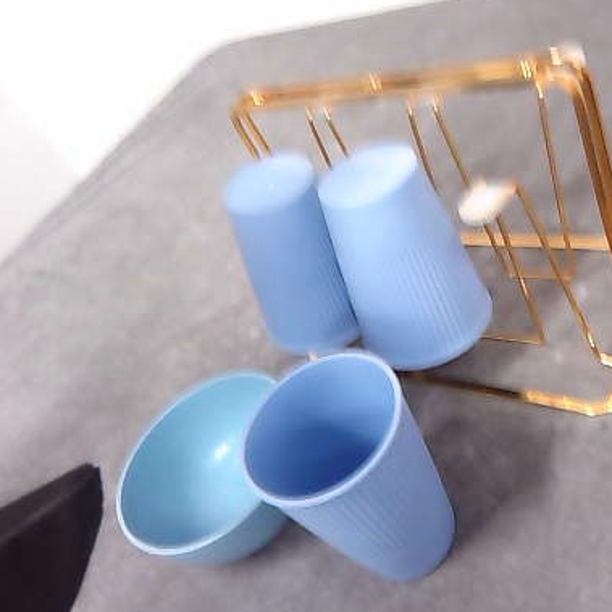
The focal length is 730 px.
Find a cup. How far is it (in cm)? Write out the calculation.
Pixel: (333, 454)
Edge pixels: (297, 369), (386, 577)
Size in pixels = √((386 − 297)² + (577 − 369)²) = 226 px
Real size ≈ 11.3 cm
Depth = focal length × real size / size in pixels = 730 × 11.3 / 226 = 36.5 cm
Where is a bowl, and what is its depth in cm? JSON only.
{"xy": [189, 506], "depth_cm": 46.3}
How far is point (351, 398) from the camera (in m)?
0.364
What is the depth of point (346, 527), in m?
0.318
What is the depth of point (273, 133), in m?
0.812
